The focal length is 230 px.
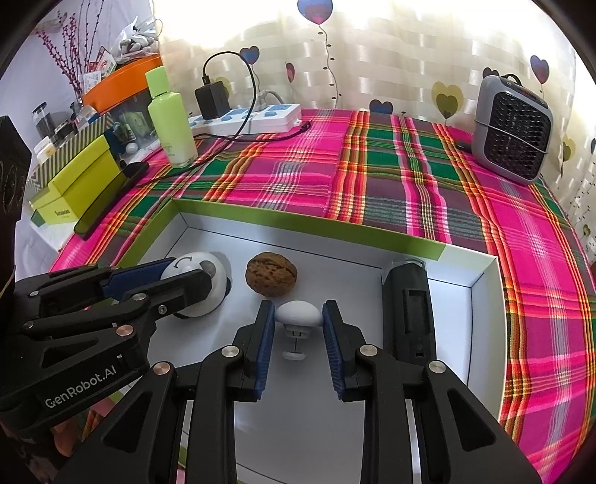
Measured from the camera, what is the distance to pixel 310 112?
354 mm

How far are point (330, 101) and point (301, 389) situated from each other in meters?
0.455

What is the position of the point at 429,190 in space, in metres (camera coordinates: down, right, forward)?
(-0.057, 0.128, 0.188)

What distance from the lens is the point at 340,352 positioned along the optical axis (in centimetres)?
7.6

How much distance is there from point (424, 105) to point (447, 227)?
1.078 feet

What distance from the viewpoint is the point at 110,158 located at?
31.4 cm

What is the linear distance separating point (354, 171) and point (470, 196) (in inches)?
5.02

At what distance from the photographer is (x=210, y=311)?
5.36 inches

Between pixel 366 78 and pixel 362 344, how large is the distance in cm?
42.7

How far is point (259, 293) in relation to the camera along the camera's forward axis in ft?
0.437

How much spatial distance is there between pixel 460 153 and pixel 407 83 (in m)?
0.183

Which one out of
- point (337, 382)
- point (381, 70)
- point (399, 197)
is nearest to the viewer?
point (337, 382)

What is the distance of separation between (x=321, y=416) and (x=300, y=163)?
230 mm

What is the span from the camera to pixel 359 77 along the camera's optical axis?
31.6 cm

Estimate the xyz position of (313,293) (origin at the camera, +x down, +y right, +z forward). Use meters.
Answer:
(0.027, 0.011, 0.138)

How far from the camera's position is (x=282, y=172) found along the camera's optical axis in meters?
0.227

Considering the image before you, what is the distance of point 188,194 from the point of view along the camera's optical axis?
0.756 ft

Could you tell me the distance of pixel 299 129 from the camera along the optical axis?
0.999 feet

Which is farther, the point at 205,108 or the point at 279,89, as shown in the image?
the point at 279,89

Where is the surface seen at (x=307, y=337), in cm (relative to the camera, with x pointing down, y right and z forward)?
(4.5, 0.6, 11.2)

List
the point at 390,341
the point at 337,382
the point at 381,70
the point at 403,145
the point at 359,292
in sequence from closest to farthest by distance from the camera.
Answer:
the point at 337,382, the point at 390,341, the point at 359,292, the point at 403,145, the point at 381,70

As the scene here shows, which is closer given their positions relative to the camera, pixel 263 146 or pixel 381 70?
pixel 263 146
